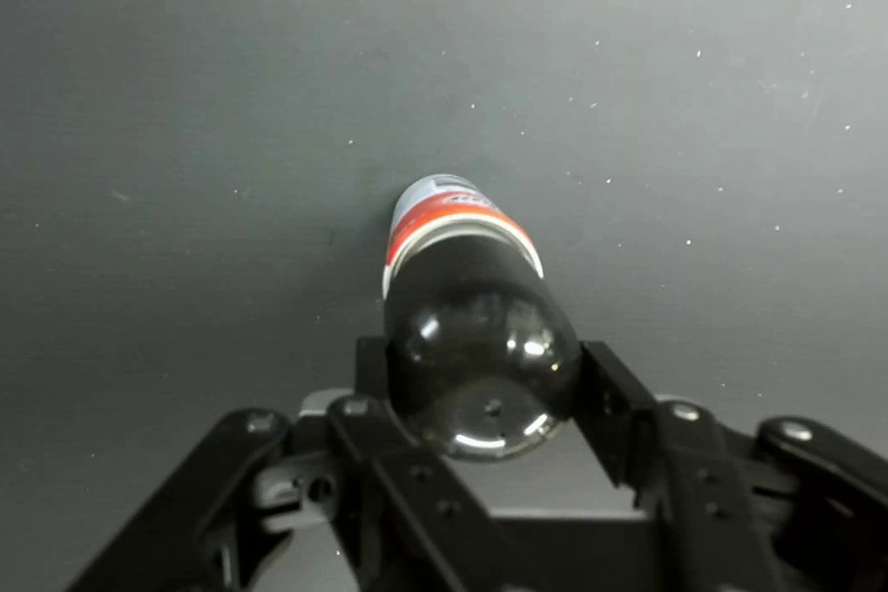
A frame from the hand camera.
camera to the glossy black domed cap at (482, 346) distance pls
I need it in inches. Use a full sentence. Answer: The depth of the glossy black domed cap at (482, 346) is 5.8 inches.
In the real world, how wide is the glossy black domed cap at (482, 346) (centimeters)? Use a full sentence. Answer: Edge to edge, the glossy black domed cap at (482, 346) spans 4.8 centimeters.
